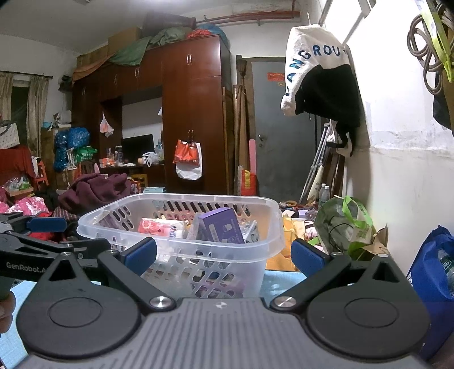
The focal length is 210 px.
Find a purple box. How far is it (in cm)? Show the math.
Position in the image: (221, 226)
Edges: (205, 233), (238, 223)
Size in pixels = sqrt((238 - 205)**2 + (233 - 223)**2) = 34 px
True size ~ 4.0 cm
Distance from the camera = focal length * true size / size in pixels = 210 * 4.0 / 34 = 24.7 cm
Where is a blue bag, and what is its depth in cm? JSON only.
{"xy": [79, 136], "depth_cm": 253.0}
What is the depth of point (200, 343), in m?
0.042
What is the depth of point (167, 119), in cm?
243.8
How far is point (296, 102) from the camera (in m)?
1.015
